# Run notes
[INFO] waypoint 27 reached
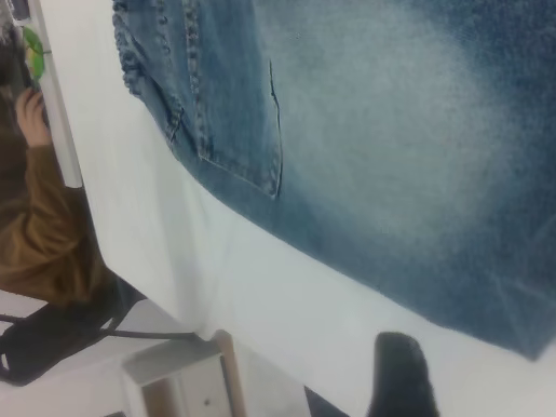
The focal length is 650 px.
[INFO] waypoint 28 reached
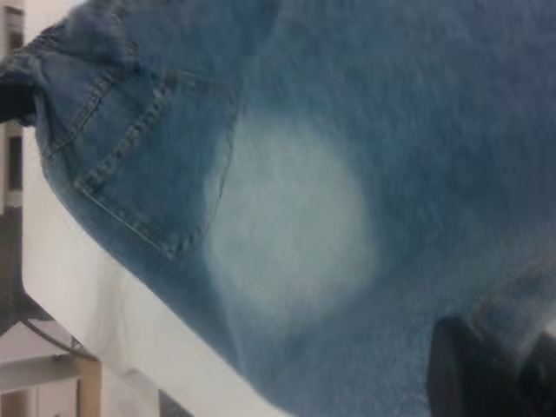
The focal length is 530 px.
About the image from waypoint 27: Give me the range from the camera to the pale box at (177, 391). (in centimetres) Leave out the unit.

322.6

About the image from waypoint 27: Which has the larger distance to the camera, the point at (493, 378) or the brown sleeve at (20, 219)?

brown sleeve at (20, 219)

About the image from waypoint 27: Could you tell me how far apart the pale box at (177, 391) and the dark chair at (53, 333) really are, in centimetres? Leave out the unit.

158.1

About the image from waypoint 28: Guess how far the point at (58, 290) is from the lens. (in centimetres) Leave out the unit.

64.6

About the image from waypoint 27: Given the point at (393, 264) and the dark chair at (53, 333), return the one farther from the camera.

dark chair at (53, 333)

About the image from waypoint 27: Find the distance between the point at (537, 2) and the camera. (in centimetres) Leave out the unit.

17.0

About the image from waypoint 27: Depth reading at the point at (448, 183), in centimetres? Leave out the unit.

20.8

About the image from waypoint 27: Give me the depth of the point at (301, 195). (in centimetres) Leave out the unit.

29.2

